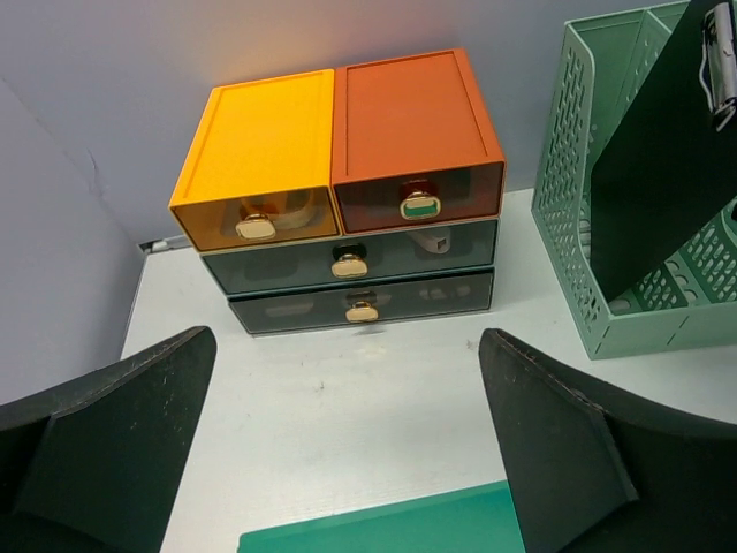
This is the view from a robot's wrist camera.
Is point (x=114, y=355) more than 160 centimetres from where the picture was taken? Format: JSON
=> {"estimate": false}
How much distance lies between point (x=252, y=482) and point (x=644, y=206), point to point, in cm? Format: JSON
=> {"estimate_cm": 50.2}
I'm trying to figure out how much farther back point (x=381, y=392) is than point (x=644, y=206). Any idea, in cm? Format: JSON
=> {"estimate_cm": 10.3}
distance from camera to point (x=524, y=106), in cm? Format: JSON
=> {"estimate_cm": 63.9}
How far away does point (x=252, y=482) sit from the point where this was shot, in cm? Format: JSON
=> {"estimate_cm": 50.0}
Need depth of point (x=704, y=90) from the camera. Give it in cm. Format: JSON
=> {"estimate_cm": 34.8}
